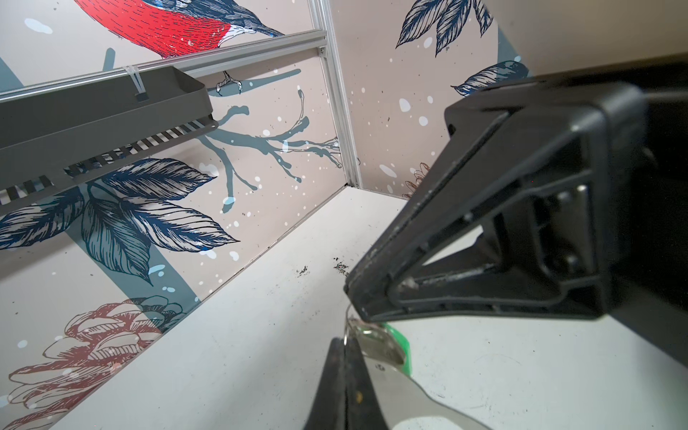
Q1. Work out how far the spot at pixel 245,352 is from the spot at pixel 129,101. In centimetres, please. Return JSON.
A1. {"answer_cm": 43.2}

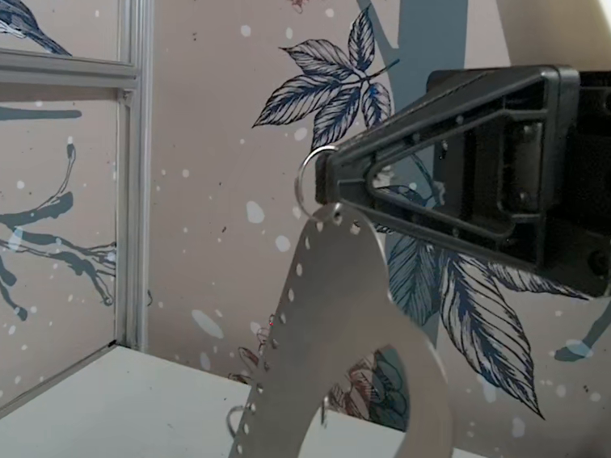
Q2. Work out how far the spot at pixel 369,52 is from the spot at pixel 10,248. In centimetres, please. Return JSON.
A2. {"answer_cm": 53.3}

